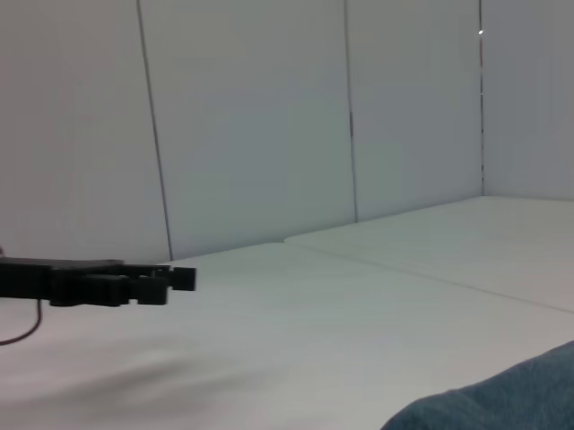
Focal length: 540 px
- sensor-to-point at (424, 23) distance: 1102 mm.
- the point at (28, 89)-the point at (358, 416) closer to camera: The point at (358, 416).
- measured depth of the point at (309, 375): 432 mm.
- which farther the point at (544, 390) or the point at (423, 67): The point at (423, 67).
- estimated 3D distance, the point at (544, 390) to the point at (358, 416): 119 mm.
